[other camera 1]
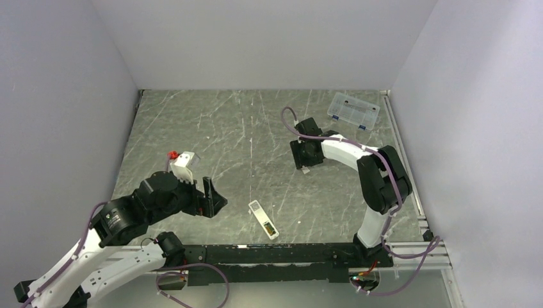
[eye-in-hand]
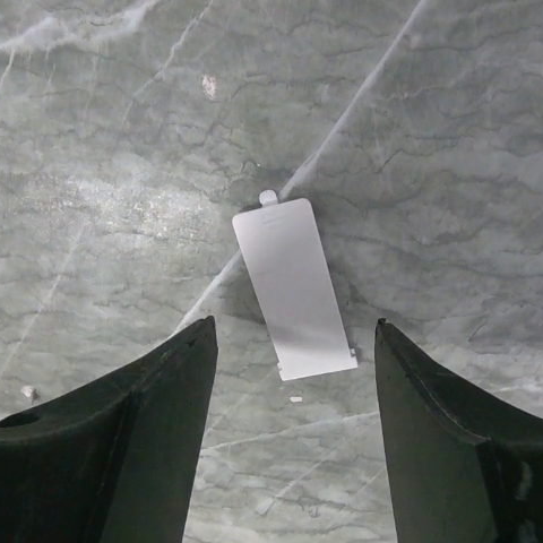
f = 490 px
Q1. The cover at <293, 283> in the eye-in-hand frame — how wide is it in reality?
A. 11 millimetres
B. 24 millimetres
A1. B. 24 millimetres

